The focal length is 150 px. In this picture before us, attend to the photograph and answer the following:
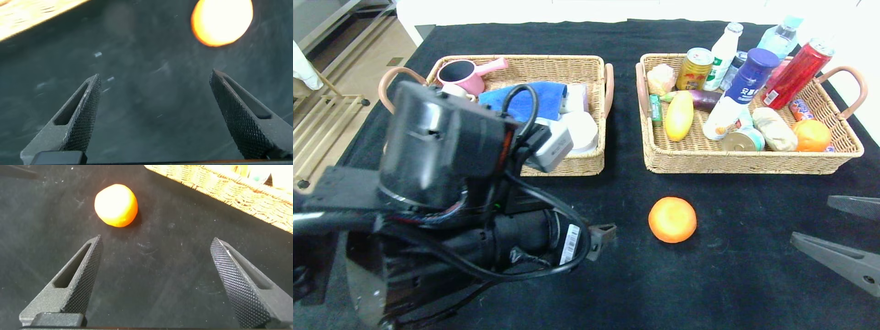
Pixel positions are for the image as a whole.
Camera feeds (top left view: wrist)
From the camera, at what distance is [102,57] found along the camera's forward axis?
199 millimetres

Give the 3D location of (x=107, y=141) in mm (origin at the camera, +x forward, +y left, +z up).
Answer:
(208, 51, -83)

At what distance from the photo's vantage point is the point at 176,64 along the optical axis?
0.736 feet

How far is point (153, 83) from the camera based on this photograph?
0.712 feet

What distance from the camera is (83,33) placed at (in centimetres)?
19.2

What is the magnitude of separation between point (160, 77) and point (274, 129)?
15.8 centimetres

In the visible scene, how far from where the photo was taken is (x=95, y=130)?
0.203 m

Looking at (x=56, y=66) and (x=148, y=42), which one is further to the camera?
(x=148, y=42)

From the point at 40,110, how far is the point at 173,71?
18.8cm

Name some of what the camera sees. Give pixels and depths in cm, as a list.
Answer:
- orange fruit (222,20): 18.6 cm

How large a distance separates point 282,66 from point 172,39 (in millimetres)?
230

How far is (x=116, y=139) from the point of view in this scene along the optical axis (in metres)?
0.210

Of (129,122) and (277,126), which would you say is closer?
(277,126)

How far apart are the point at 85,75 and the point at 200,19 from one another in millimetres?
167

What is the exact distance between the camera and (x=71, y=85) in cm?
19.3

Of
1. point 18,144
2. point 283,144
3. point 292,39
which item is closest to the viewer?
point 283,144

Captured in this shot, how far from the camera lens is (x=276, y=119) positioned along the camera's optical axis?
72mm

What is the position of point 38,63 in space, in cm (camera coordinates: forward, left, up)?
(18.3, 13.1, 2.3)
